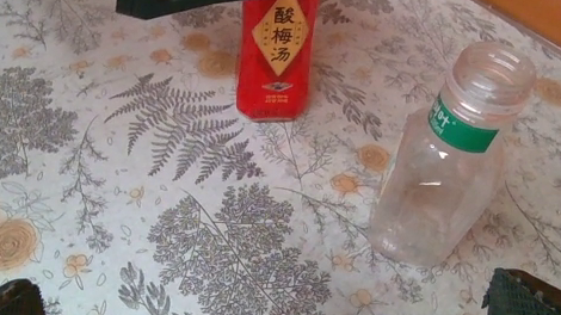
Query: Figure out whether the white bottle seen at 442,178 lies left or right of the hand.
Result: I'd say right.
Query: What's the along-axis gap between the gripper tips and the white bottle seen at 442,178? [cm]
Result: Close to 15.3 cm.
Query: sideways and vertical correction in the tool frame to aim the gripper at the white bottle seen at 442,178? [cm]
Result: Go 10.2 cm to the right and 6.5 cm down.
